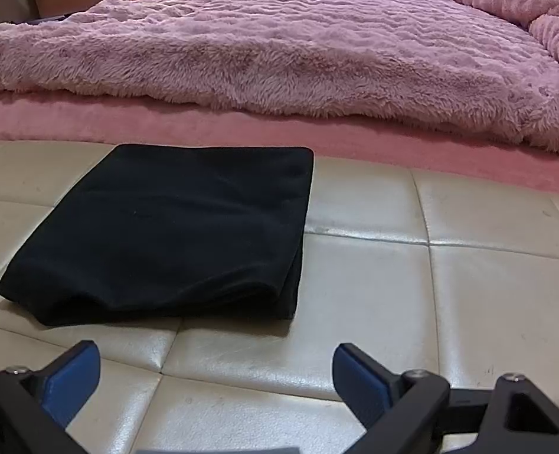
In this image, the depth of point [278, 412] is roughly 26.7 centimeters.
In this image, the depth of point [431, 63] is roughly 55.8 centimeters.
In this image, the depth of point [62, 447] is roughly 5.8 centimeters.
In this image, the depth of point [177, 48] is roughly 57.1 centimeters.
